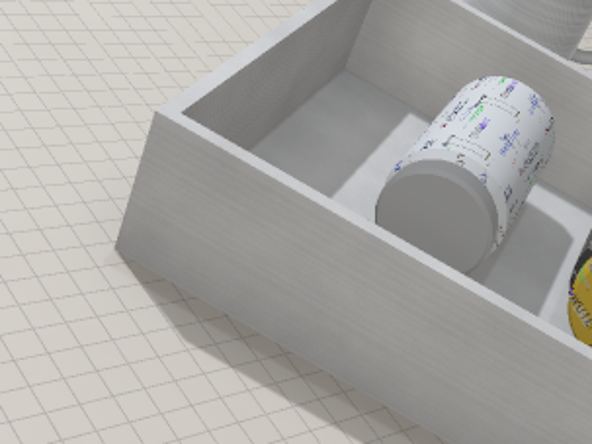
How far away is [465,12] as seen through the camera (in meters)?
0.656

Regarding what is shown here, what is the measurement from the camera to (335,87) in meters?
0.682

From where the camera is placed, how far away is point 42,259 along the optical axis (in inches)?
19.11

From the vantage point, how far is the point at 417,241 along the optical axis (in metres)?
0.544

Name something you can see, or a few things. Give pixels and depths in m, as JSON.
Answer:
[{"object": "jar", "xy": [469, 173], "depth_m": 0.528}]

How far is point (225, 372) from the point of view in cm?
46.7

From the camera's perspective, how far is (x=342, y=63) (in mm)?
694

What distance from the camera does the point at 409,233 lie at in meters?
0.544
